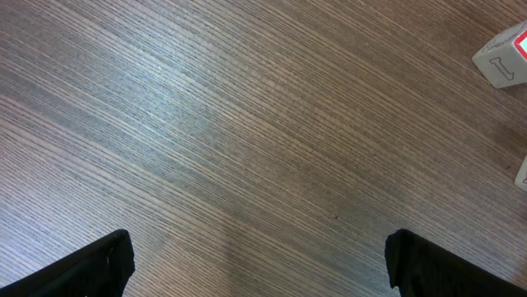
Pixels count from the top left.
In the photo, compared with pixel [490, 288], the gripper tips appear higher.
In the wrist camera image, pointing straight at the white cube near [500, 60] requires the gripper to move up.
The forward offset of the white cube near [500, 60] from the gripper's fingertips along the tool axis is 11.4cm.
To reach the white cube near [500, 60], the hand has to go right.
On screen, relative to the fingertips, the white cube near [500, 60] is higher.
